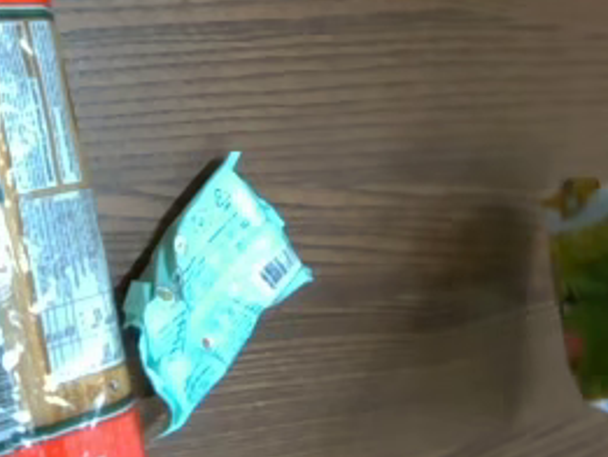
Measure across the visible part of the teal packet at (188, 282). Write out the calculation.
Real size ≈ 6.5 cm
Opposite edges: (153, 252), (248, 334)
Apparent size = √((248 − 153)² + (334 − 252)²) = 125 px
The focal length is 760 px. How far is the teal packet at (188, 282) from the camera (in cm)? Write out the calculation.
Depth = focal length × real size / apparent size = 760 × 6.5 / 125 = 39.5 cm
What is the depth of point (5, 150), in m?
0.322
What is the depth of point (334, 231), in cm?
44.2
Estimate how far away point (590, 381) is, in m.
0.377
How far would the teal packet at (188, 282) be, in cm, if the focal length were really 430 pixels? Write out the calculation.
Depth = focal length × real size / apparent size = 430 × 6.5 / 125 = 22.4 cm
